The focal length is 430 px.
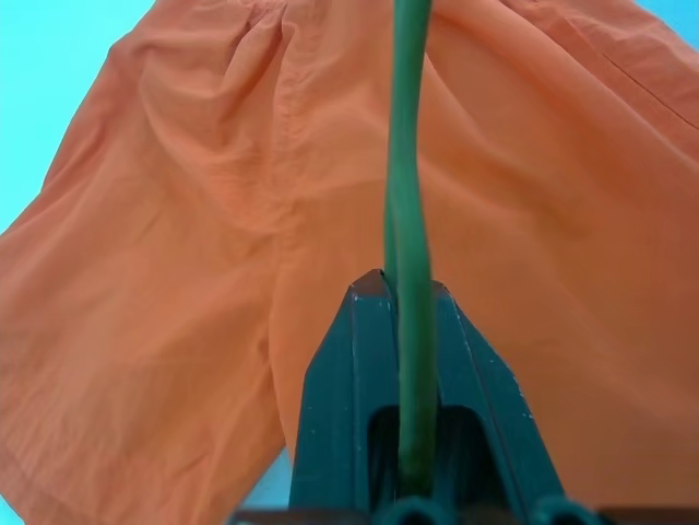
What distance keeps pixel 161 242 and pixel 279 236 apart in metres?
0.083

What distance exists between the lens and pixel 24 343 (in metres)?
0.241

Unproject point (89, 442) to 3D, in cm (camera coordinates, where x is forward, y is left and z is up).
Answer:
(19.7, 12.0, -8.4)

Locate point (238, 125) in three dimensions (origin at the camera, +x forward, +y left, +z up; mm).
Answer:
(266, 68, 85)

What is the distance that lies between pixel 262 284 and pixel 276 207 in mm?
42

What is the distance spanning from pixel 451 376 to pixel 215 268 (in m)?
0.179

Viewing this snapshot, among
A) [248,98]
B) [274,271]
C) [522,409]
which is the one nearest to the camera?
[522,409]

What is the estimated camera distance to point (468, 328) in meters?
0.072

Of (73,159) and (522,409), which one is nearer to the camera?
(522,409)

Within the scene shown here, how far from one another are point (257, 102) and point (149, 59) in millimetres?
95

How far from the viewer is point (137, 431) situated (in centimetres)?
19.3

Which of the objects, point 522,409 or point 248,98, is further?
point 248,98

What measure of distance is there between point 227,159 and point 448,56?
5.49 inches

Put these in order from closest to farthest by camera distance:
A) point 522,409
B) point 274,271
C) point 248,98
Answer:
point 522,409 < point 274,271 < point 248,98

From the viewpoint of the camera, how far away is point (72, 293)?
0.248m

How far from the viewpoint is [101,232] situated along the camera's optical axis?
259 mm

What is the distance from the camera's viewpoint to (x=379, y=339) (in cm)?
6.8

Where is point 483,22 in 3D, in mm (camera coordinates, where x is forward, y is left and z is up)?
(235, -74, 132)

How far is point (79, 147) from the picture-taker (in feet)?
0.944

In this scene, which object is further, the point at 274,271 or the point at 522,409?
the point at 274,271

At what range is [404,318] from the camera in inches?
2.72

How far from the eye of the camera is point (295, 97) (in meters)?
0.260

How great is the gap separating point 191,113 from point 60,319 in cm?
14.8
